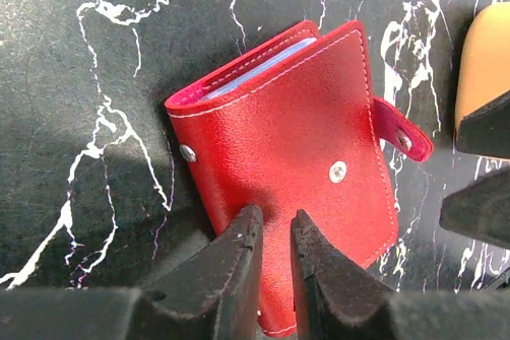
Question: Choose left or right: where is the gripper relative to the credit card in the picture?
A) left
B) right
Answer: B

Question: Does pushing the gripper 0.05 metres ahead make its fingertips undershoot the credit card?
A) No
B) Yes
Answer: A

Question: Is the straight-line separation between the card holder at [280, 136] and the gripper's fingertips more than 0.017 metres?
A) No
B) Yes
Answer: B

